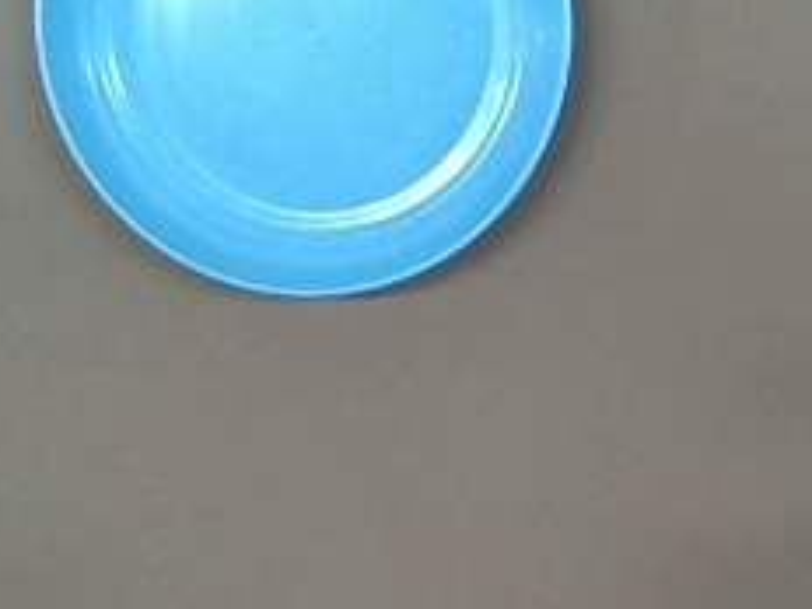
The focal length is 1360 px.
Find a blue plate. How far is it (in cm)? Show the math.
Pixel: (306, 8)
Endpoints: (36, 21), (568, 21)
Apparent span = 568 - 36 = 532 px
Real span ≈ 19.8 cm
Distance from the camera = focal length * real span / apparent span = 1360 * 19.8 / 532 = 50.6 cm
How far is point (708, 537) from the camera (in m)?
0.563
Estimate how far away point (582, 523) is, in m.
0.562
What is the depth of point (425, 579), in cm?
56.8
